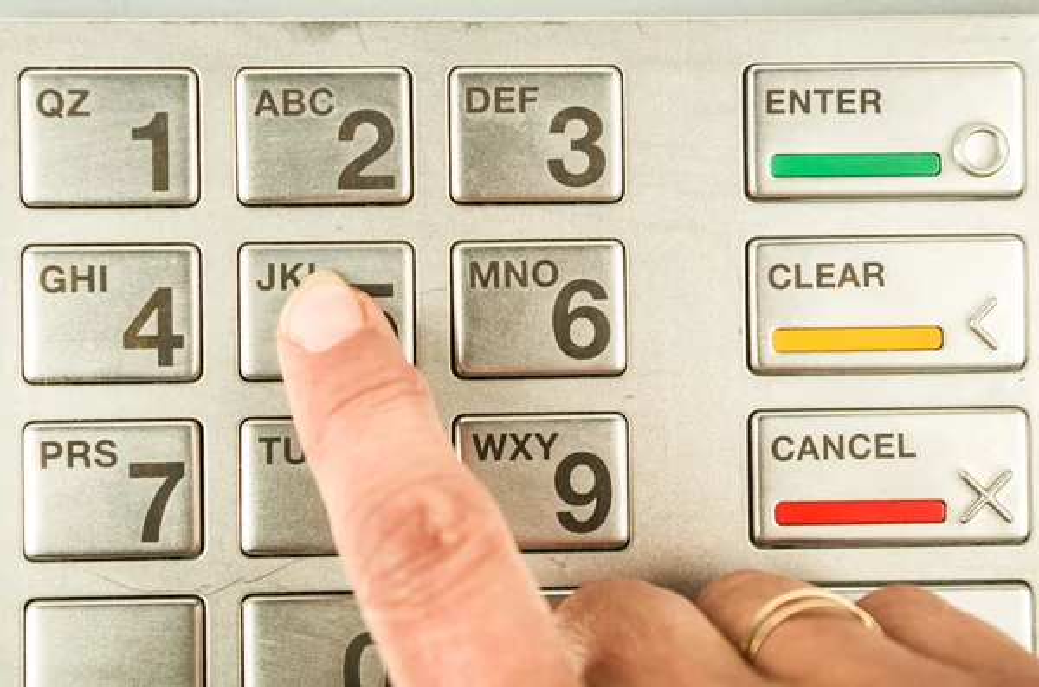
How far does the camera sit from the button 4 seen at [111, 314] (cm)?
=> 17.1
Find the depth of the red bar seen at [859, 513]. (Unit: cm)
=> 17.3
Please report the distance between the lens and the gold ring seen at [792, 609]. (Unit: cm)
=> 16.2
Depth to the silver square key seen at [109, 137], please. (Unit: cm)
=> 17.1
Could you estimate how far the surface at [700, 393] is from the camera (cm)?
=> 17.4
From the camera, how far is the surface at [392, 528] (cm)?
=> 15.2
